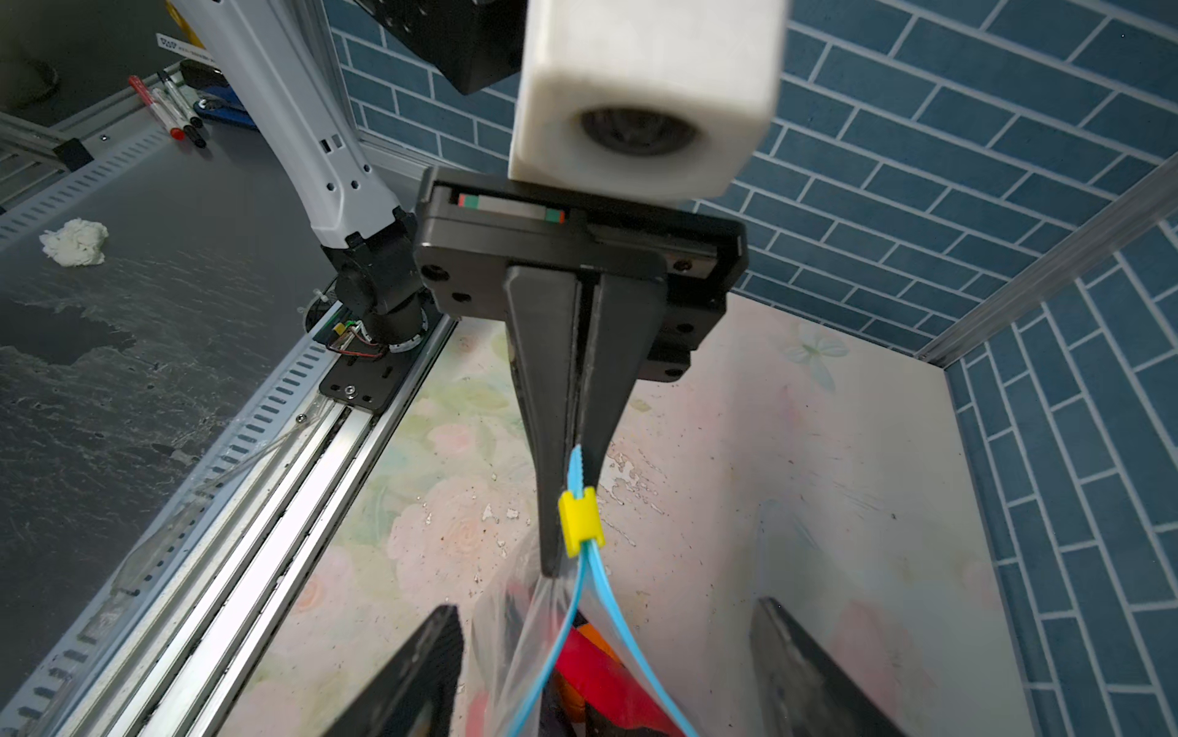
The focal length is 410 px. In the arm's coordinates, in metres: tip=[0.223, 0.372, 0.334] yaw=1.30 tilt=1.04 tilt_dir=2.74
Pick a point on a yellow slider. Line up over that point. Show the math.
Yellow slider: pixel (579, 519)
Going straight down, the gripper lands at: (594, 624)
Gap right in the picture ≈ -0.006 m
Gap up in the picture ≈ 0.019 m
Picture right, in the arm's axes = (cos(yaw), sin(yaw)) = (cos(1.30), sin(1.30)) = (0.267, 0.964)
Picture up, in the arm's axes = (-sin(yaw), cos(yaw)) = (-0.964, 0.267)
Move = gap right × picture right + gap up × picture up = -0.006 × (0.267, 0.964) + 0.019 × (-0.964, 0.267) = (-0.020, -0.001) m
Target = tip + move = (0.223, 0.372) + (-0.020, -0.001) = (0.203, 0.371) m
Distance to move = √((-0.020)² + (-0.001)²) = 0.02002 m
Lined up already (within 0.02 m)? 0.02002 ≥ 0.02, so no
